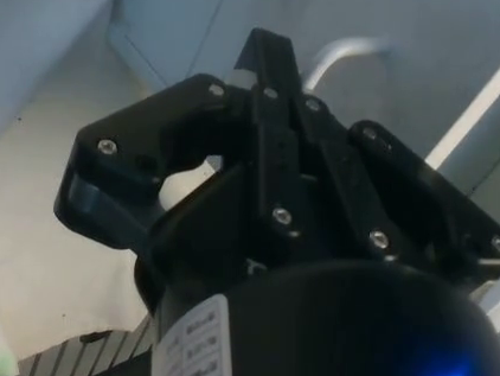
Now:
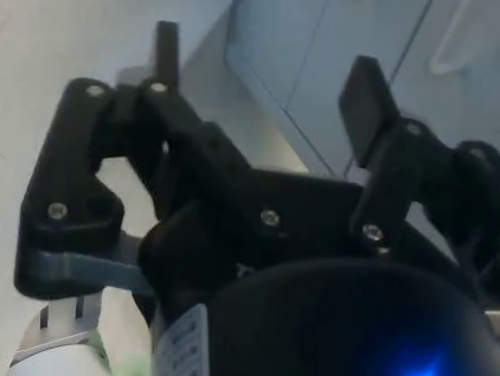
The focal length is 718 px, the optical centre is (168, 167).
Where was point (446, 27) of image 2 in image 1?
[360, 20]
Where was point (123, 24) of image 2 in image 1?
[6, 0]
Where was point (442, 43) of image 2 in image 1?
[355, 35]
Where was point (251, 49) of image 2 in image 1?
[138, 31]
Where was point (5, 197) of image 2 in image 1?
out of view
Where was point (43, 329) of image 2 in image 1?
out of view
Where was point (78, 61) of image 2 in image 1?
out of view
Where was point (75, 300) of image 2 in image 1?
out of view
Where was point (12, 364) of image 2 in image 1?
out of view
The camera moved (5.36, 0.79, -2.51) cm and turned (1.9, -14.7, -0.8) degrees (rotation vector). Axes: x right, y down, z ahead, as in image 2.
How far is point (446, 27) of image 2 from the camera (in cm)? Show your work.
Match in image 1: (360, 20)
Lens distortion: small
With the camera's turn undone = (360, 20) rotated by (-1.9, 14.7, 0.8) degrees = (577, 34)
Shift in x = 577 - 446 = 131 px
Pixels from centre = 577 - 168 = 409 px
Depth = (focal length × move right - pixels from centre × move ahead) / shift = (718 × 5.36 - 409 × (-2.51)) / 131 = (3848.48 - (-1026.59)) / 131 = 4875.07 / 131 = 37.2 cm
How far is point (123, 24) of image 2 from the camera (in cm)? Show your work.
Match in image 1: (6, 0)
Lens distortion: small
With the camera's turn undone = (6, 0) rotated by (-1.9, 14.7, 0.8) degrees = (195, 28)
Shift in x = 195 - 123 = 72 px
Pixels from centre = 195 - 168 = 27 px
Depth = (focal length × move right - pixels from centre × move ahead) / shift = (718 × 5.36 - 27 × (-2.51)) / 72 = (3848.48 - (-67.77)) / 72 = 3916.25 / 72 = 54.4 cm
